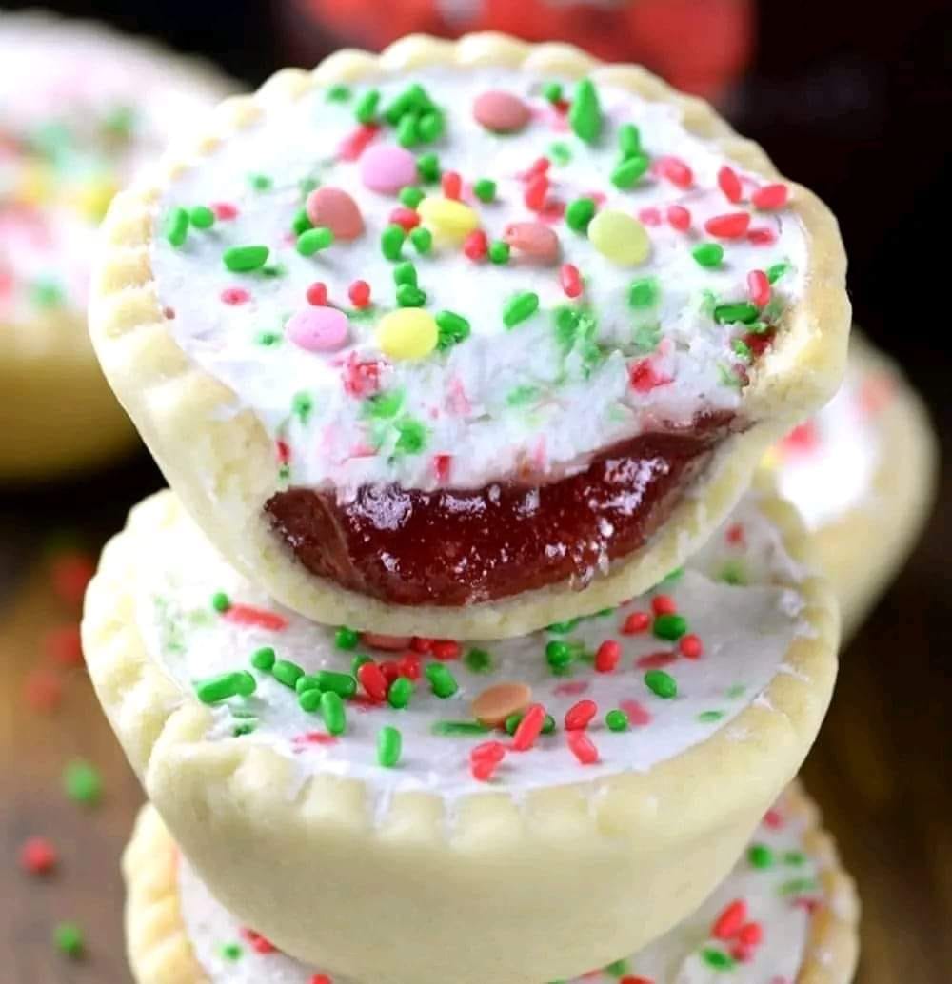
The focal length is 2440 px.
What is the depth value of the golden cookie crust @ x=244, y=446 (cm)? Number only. 15.5
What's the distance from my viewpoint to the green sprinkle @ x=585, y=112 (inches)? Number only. 6.8
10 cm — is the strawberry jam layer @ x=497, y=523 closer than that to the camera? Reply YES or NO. NO
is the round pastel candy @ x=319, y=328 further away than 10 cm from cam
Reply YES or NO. YES
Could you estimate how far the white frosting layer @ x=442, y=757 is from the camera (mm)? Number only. 160
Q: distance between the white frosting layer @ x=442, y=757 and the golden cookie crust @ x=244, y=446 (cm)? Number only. 2.4
